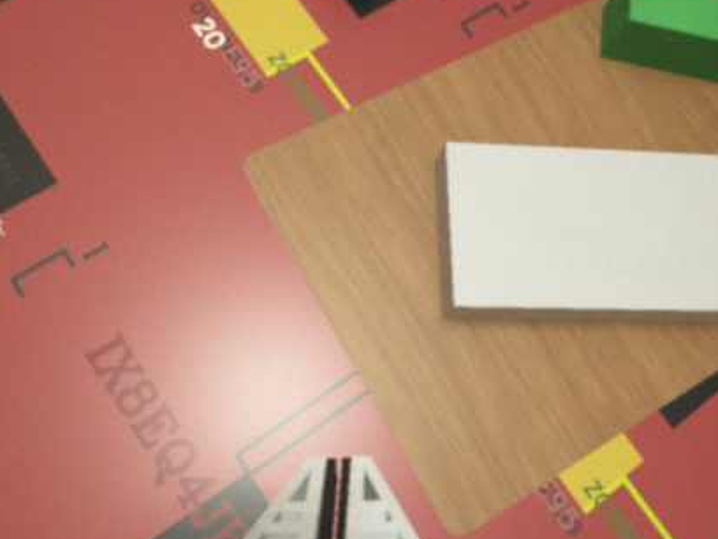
Q: What's the distance to the box near [590, 235] from the camera position? Report lengths in m.
A: 0.449
Q: Guess how far pixel [592, 34] is from the lens. Report lengths in m.
A: 0.531
Q: Checking: how far is pixel [50, 474] from my camera right now? Report lengths in m.
A: 0.400
Q: Give me the depth of pixel [102, 335]. Report lengths in m.
A: 0.425
Q: Is pixel [300, 228] less than 0.74 metres away from where the picture was taken? Answer yes or no.
A: yes
Q: Report the point-to-point distance between the box near [590, 235] and pixel [102, 335]. Report lengths in m.
A: 0.302
